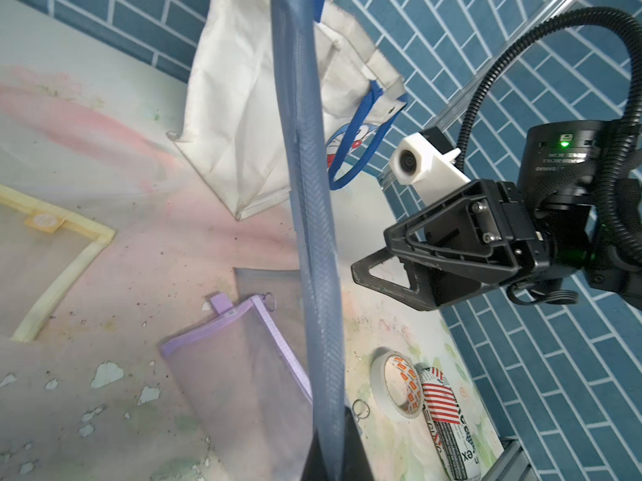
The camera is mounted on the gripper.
1. which is nearer, the spot at pixel [270, 205] or the spot at pixel [178, 393]
[A] the spot at pixel [270, 205]
[B] the spot at pixel [178, 393]
B
2. Tell me how far into the scene the spot at pixel [224, 378] sits, measured from the camera.
[A] 51.1in
[B] 111.0in
[C] 10.8in
[D] 23.5in
C
3. Range to the spot at pixel [485, 440]?
[A] 13.6in
[B] 19.3in
B
4. please estimate depth for the spot at pixel [139, 334]
[A] 10.0in
[B] 77.0in
[C] 39.0in
[D] 19.7in
A
